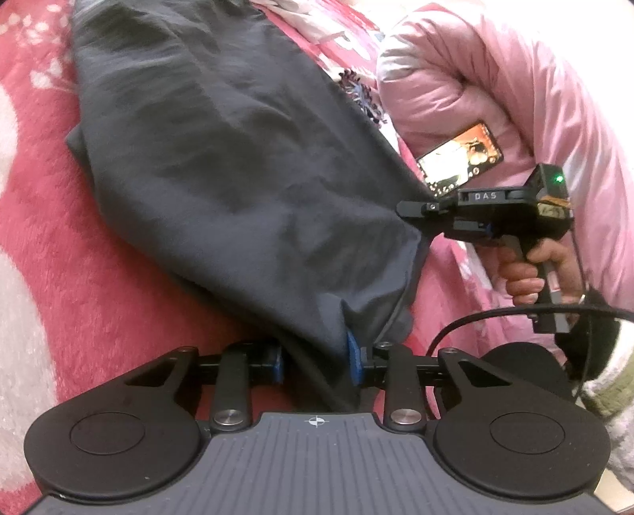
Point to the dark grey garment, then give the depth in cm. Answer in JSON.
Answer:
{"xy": [237, 158], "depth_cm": 14.2}

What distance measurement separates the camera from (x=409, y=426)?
0.192ft

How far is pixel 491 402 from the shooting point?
6.0cm

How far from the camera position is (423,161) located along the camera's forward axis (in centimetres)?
42.5

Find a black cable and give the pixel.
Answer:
[495,313]

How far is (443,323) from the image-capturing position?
0.28m

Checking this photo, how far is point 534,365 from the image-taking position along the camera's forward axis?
216 mm

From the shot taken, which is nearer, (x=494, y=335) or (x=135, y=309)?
(x=135, y=309)

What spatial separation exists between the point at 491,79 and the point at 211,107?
0.45 metres

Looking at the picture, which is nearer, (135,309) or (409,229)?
(135,309)

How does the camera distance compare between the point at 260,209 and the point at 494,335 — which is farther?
the point at 494,335

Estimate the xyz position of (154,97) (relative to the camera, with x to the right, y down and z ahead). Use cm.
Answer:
(-7.4, -7.3, 10.6)

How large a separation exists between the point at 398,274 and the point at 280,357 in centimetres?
14.5

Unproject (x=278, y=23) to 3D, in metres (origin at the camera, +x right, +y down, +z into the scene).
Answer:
(-0.061, -0.368, 0.359)

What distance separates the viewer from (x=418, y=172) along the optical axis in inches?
15.83

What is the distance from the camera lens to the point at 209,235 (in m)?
0.11

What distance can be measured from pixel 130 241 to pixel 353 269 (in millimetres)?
132

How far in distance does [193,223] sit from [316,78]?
0.25 meters

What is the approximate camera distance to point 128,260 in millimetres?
107
